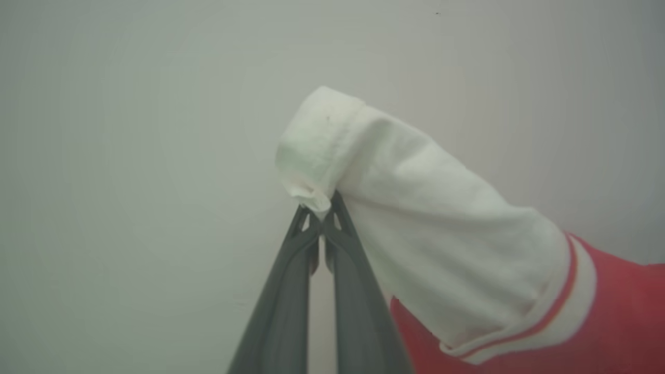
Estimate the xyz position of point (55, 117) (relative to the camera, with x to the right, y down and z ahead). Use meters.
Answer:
(-0.329, -0.073, 0.287)

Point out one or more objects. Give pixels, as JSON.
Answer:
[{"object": "garment", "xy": [441, 229]}]

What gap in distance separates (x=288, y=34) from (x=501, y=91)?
9.27 inches

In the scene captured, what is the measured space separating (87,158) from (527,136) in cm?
51.5

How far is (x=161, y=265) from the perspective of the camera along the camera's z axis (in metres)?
0.329

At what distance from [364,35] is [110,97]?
292mm

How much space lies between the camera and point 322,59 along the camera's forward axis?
0.266m

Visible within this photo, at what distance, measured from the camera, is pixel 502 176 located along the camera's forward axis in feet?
0.934

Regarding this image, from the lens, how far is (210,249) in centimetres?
31.8

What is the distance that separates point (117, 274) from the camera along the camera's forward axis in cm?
33.6

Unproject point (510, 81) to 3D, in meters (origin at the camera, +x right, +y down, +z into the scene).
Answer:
(0.195, -0.106, 0.269)

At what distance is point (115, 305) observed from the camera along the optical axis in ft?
1.126

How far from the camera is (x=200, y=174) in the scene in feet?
0.970

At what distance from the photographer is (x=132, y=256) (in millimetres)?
327

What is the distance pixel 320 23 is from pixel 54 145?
353mm
